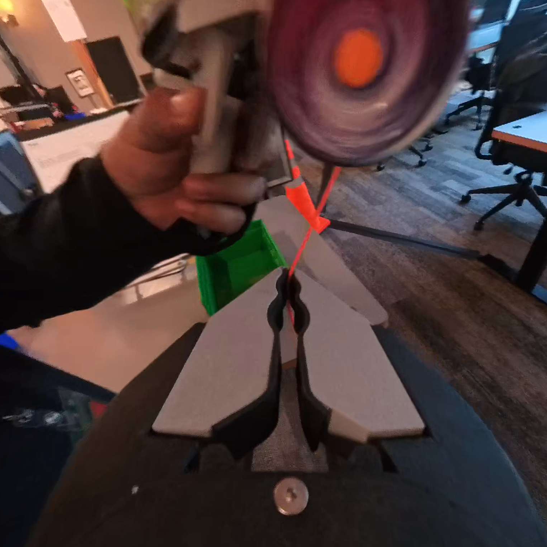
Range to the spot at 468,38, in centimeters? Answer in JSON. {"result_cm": 7.7}
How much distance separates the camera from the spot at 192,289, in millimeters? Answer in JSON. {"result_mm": 869}
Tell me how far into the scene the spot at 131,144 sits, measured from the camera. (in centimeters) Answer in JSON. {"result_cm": 19.4}
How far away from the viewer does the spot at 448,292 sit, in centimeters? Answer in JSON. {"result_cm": 158.1}
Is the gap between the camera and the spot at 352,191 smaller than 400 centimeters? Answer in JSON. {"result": true}
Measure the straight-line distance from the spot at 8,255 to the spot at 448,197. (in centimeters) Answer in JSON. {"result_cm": 269.5}
